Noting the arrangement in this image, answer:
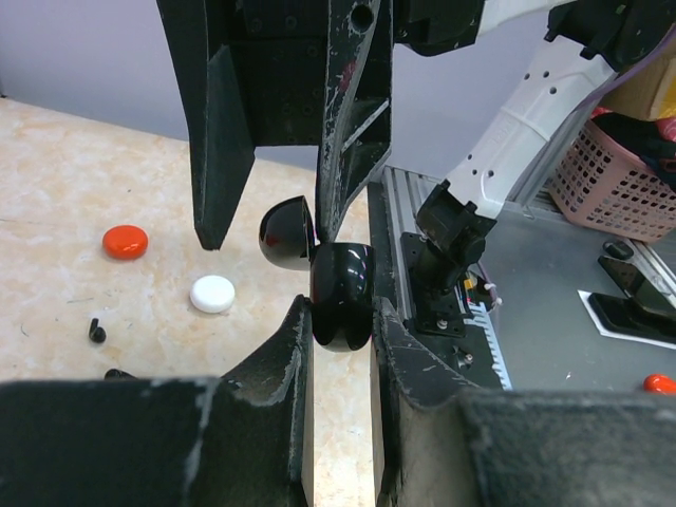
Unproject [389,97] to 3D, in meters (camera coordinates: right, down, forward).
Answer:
(0.020, -0.067, 0.177)

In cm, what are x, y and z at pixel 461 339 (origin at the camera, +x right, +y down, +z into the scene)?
(15.1, 11.0, 53.1)

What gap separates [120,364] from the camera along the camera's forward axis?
15.54 inches

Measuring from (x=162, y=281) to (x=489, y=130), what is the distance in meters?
0.42

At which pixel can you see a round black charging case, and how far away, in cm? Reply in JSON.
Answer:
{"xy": [340, 296], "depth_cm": 11.6}

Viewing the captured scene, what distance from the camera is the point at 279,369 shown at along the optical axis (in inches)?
3.30

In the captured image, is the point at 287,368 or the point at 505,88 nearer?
the point at 287,368

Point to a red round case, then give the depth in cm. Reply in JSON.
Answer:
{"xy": [125, 242], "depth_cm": 48.5}

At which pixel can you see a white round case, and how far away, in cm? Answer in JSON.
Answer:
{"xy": [212, 294], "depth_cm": 46.3}

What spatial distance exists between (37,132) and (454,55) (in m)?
0.68

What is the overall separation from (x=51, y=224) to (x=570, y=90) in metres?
0.61

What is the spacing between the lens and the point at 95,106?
748 mm

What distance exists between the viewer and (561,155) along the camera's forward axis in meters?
0.80

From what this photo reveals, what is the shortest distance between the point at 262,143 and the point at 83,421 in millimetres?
185

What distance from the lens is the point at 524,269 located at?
2.259ft

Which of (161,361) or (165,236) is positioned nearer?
(161,361)

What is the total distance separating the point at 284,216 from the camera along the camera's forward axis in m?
0.13

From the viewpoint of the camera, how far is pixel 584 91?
41.1 centimetres

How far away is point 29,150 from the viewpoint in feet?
1.93

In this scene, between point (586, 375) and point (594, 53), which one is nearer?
point (594, 53)
